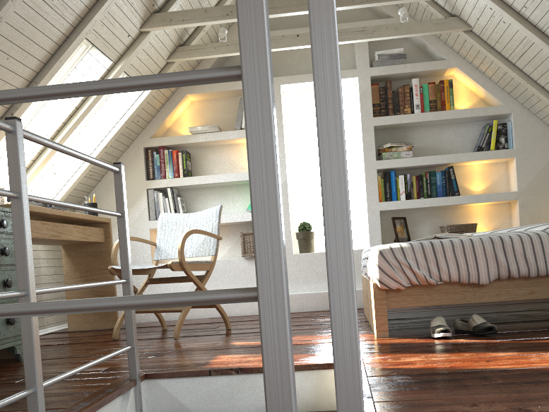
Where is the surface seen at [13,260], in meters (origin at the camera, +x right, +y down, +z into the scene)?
(-1.29, 0.27, 3.06)

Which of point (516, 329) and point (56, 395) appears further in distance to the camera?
point (516, 329)

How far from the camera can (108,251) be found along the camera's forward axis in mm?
4510

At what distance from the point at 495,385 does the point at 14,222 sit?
140 centimetres

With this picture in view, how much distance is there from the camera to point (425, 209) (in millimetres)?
4981

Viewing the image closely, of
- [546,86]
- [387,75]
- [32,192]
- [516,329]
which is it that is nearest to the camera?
[516,329]

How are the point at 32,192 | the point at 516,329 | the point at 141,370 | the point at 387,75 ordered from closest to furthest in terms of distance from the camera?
the point at 141,370, the point at 516,329, the point at 32,192, the point at 387,75

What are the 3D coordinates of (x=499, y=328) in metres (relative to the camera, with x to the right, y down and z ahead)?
(1.10, 0.60, 2.98)

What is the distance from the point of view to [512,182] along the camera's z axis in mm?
4843

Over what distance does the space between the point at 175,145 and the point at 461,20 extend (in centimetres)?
231

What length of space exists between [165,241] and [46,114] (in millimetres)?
1068

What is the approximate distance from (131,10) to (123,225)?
71.4 inches

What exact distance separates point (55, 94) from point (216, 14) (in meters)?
3.31

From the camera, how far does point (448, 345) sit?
2.60m

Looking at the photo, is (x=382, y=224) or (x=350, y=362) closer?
(x=350, y=362)

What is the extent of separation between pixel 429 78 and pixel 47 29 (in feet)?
9.86

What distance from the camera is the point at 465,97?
5023mm

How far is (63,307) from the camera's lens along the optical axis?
71 centimetres

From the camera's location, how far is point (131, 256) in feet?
16.3

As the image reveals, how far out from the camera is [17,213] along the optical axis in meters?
1.59

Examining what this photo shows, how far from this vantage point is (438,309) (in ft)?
13.7

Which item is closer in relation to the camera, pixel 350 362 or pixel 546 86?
pixel 350 362

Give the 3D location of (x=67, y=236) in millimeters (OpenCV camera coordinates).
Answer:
(-1293, 192, 3888)
